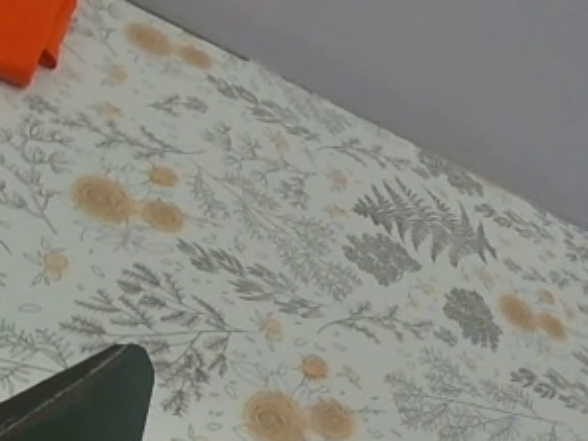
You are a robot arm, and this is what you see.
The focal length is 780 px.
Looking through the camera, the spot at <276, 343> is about 50.1 cm away.
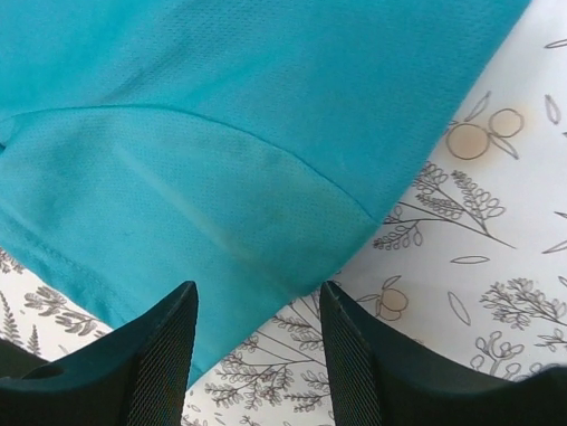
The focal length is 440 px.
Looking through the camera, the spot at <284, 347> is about 18.3 cm away.
